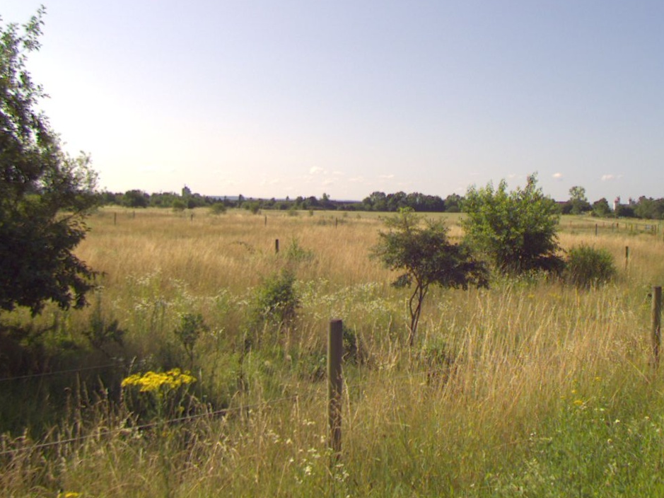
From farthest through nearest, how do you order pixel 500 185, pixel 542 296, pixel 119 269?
pixel 500 185 > pixel 119 269 > pixel 542 296

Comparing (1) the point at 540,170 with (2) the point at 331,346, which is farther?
(1) the point at 540,170

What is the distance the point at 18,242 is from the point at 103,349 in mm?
1842

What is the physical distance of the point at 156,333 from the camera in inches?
411

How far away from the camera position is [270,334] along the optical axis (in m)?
12.4

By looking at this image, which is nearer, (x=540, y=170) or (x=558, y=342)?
(x=558, y=342)

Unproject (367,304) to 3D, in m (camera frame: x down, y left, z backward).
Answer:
(1.16, -0.79, -15.28)

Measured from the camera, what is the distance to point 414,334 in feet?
39.6

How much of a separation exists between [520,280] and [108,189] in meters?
12.8

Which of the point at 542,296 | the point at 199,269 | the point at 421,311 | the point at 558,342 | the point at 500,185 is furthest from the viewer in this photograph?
the point at 500,185

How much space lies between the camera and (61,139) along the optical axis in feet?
42.0

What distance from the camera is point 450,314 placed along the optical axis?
14826 millimetres

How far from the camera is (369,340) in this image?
13262 mm

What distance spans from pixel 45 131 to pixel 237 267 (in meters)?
7.59

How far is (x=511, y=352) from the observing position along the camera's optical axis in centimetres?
1278

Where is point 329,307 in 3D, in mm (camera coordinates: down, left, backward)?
(1145, 35, -14342)

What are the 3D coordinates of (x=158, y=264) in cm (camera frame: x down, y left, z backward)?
(38, 457, -1868)

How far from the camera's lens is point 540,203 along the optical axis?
23.9m

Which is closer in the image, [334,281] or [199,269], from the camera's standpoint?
[334,281]

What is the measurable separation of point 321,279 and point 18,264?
405 inches

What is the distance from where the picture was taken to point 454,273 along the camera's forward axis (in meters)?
11.5

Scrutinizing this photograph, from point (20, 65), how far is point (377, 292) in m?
8.61

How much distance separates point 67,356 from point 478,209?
54.3ft
